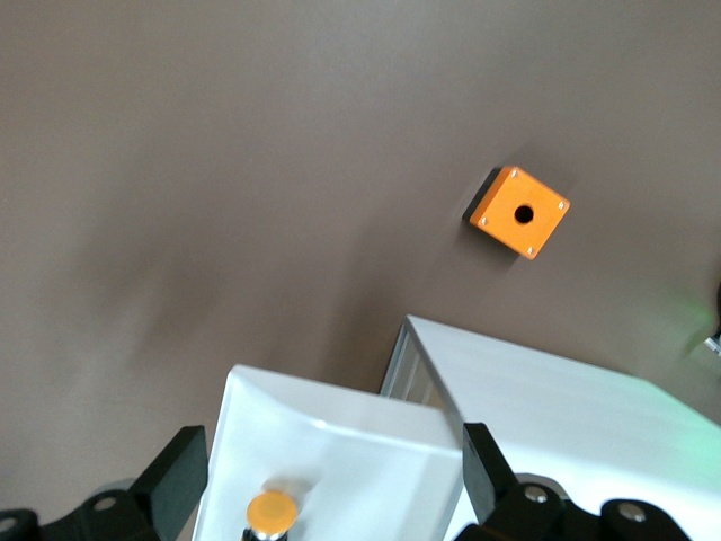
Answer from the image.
<question>How far away does the cabinet at pixel (562,393) sit from the point where this was shot? Answer in centimeters. Number only.</question>
<answer>42.6</answer>
<question>From the camera, how far is the drawer at pixel (338,433)? Answer in centimeters. Number only.</question>
<answer>28.2</answer>
<question>Is distance camera to point (219,438) smaller than 10 cm?</question>
<answer>Nope</answer>
<question>Less than 20 cm between the lens and the orange cube at pixel (521,211)?</question>
<answer>Nope</answer>
<question>Looking at this photo, what's the depth of point (51,135)? Answer in centimeters. Number only.</question>
<answer>48.0</answer>
<question>Under 34 cm from the camera, point (634,388)?</question>
<answer>Nope</answer>
<question>Depth estimate for point (472,476), please. Answer in centimeters. Number only.</question>
<answer>13.3</answer>
<question>Can you tell how far point (653,357) is from the camera? Answer in centimeters. Number only.</question>
<answer>58.9</answer>
